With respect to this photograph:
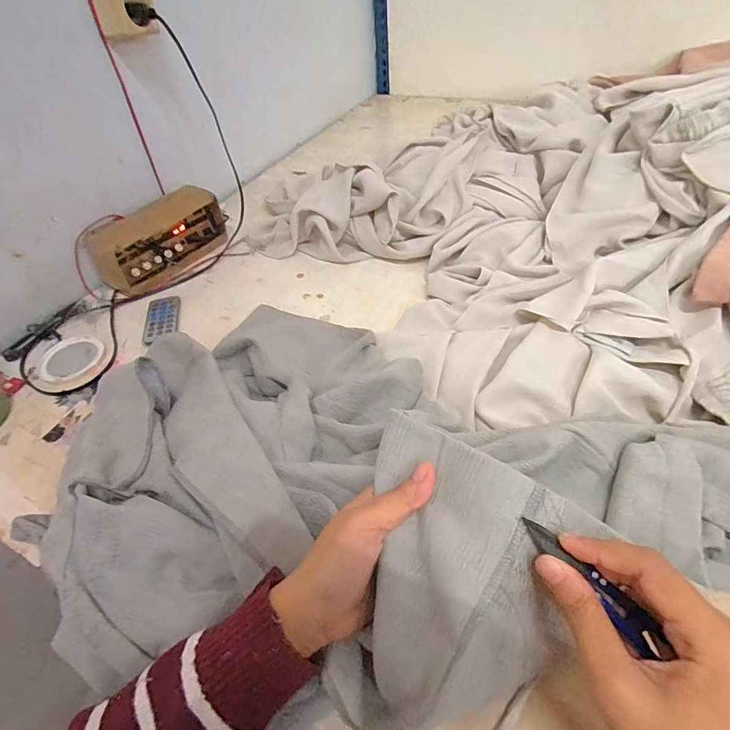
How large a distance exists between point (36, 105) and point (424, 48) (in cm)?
92.8

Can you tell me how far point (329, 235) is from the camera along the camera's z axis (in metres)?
0.611

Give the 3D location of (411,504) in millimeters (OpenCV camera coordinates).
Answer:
(26, 80, 250)

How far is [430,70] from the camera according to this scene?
1081 millimetres

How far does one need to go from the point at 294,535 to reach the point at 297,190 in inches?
23.19

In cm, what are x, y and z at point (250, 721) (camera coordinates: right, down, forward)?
(-6.4, 19.8, 24.6)

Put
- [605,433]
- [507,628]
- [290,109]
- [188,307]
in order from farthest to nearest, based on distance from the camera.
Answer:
[290,109]
[188,307]
[605,433]
[507,628]

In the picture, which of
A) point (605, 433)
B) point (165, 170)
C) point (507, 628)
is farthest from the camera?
point (165, 170)

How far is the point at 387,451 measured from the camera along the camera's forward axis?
0.874 ft

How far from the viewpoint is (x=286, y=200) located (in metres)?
0.693

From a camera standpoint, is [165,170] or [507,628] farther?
[165,170]

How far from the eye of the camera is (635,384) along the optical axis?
0.391m

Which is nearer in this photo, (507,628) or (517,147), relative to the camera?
(507,628)

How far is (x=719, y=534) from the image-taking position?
321mm

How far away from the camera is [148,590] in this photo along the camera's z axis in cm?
28.2

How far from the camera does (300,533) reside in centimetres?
29.6

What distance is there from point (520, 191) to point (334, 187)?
27.3 cm

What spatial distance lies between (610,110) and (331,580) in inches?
29.44

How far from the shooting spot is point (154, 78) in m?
0.575

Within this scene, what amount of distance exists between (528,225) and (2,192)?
0.625 meters

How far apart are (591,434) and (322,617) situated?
223 mm

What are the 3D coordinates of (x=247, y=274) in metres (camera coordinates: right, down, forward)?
(-0.170, -0.130, 0.612)
